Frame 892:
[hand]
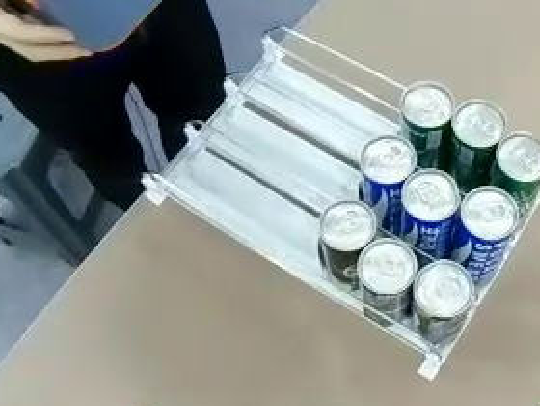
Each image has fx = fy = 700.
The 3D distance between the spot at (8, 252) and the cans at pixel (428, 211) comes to 151.2 cm.
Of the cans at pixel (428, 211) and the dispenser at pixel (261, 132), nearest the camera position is the cans.
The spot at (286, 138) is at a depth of 80.2 cm.
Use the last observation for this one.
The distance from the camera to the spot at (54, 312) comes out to 75.7 cm.
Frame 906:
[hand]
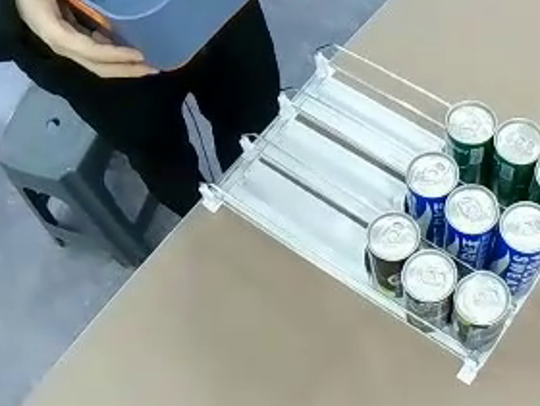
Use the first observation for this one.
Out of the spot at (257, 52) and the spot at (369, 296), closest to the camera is the spot at (369, 296).
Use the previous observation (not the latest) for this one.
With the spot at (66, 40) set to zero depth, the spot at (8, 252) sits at 125.4 cm.
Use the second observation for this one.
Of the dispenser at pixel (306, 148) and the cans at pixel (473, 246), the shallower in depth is the cans.
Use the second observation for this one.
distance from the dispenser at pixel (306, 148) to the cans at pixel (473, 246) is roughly 28.0 cm
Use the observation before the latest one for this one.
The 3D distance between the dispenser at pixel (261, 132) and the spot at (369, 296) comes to 27.7 cm.
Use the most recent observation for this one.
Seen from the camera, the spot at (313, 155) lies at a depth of 84.1 cm.
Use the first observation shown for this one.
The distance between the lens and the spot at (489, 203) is 58.5 cm.
